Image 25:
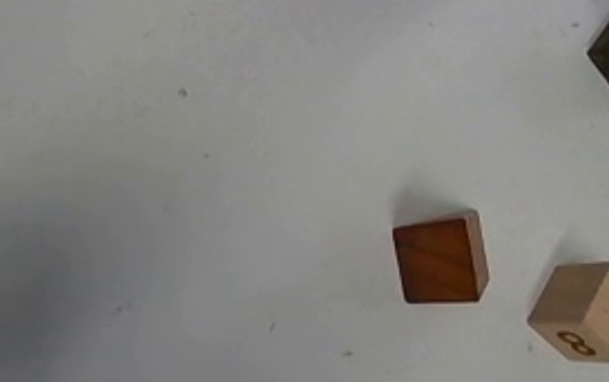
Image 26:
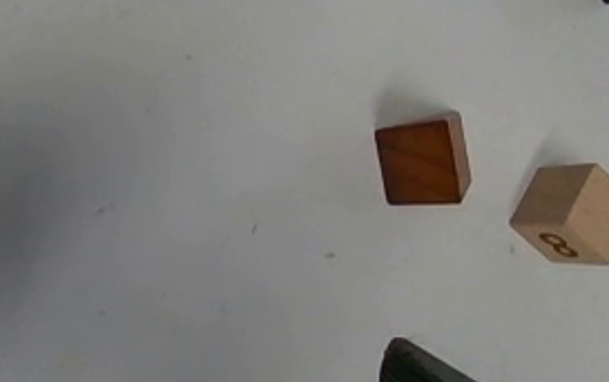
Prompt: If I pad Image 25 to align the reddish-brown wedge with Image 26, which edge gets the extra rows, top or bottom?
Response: bottom

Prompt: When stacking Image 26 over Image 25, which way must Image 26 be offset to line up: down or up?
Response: down

